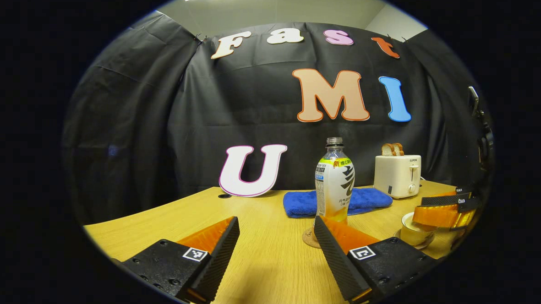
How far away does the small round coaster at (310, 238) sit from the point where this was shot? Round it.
21 cm.
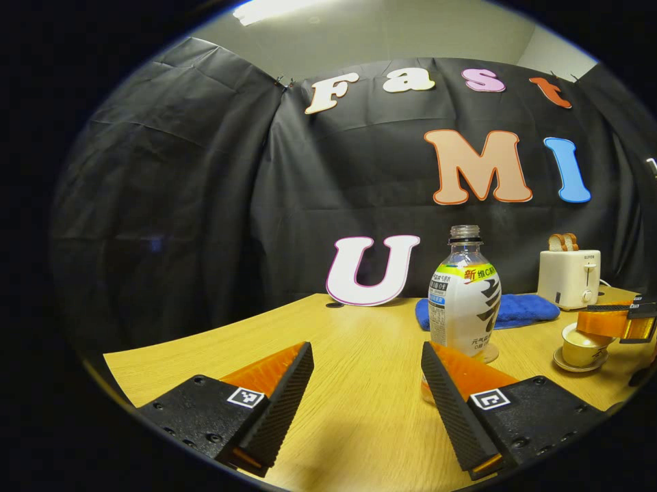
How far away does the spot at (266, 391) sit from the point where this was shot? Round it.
8 cm.
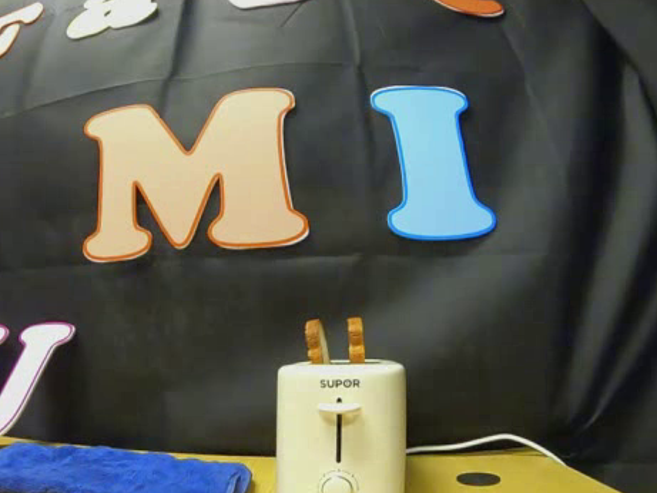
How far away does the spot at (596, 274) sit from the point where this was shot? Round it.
63 cm.
